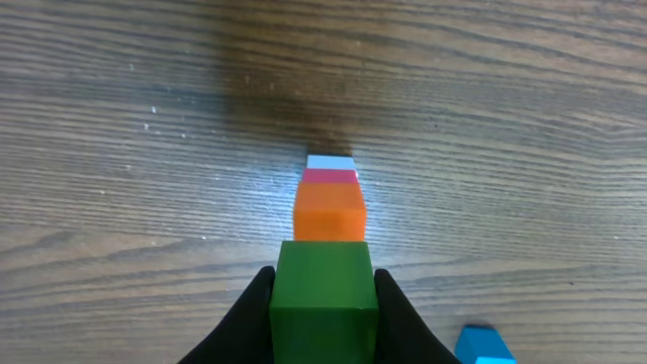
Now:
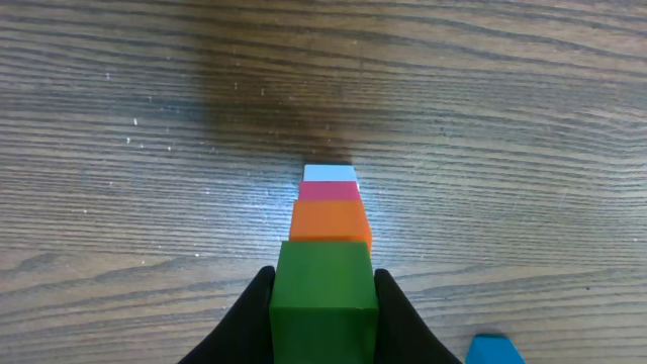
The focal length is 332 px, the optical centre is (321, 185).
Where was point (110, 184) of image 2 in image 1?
[127, 167]
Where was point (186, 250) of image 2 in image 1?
[194, 232]
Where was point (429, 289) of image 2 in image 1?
[421, 279]
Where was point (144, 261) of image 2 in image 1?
[154, 242]
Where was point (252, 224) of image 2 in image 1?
[256, 210]
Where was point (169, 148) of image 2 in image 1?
[183, 135]
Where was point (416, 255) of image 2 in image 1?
[409, 245]
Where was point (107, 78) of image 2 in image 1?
[131, 69]
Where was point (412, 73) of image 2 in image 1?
[410, 73]
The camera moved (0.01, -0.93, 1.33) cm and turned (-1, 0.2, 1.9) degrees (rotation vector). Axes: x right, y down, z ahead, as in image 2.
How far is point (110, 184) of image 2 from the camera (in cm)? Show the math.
In image 1: (127, 167)
Lens distortion: small
Without the rotation = (127, 167) rotated by (1, -0.2, -1.9) degrees = (125, 168)
Parallax in y = 168 − 184 = -16 px
Pixels from centre = 168 − 185 = -17 px
Depth = (focal length × move down − pixels from centre × move ahead) / parallax = (332 × (-0.93) − (-17) × 1.33) / (-16) = (-308.76 − (-22.61)) / (-16) = -286.15 / (-16) = 17.9 cm
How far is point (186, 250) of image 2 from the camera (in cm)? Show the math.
In image 1: (194, 232)
Lens distortion: small
Without the rotation = (194, 232) rotated by (1, -0.2, -1.9) degrees = (195, 230)
Parallax in y = 230 − 250 = -20 px
Pixels from centre = 230 − 185 = 45 px
Depth = (focal length × move down − pixels from centre × move ahead) / parallax = (332 × (-0.93) − 45 × 1.33) / (-20) = (-308.76 − 59.85) / (-20) = -368.61 / (-20) = 18.4 cm
